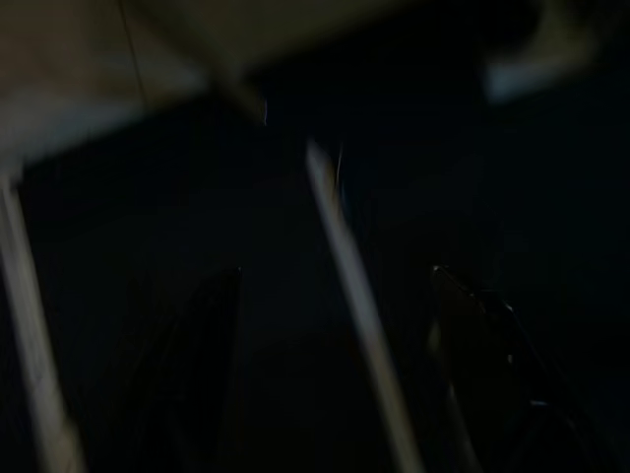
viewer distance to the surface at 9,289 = 0.79 m
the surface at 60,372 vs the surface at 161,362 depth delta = 0.68 m
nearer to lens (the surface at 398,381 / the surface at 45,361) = the surface at 398,381
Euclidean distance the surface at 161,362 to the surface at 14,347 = 0.93 m
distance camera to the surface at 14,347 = 0.78 m
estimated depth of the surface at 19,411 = 0.76 m
